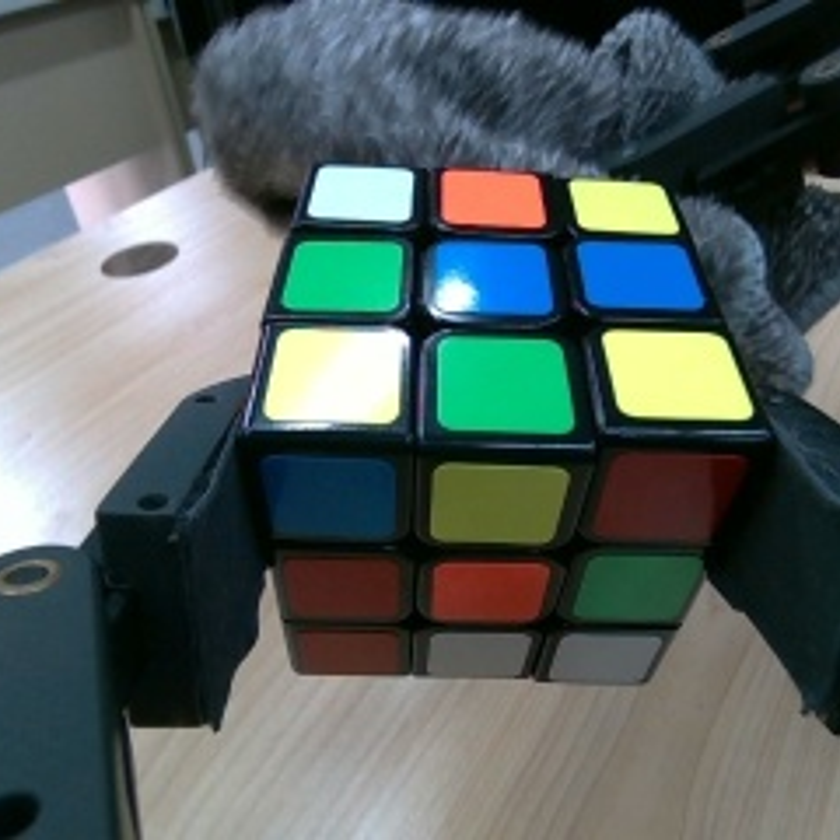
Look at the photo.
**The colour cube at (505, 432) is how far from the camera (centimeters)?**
8.2

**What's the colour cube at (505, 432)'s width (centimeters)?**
5.7

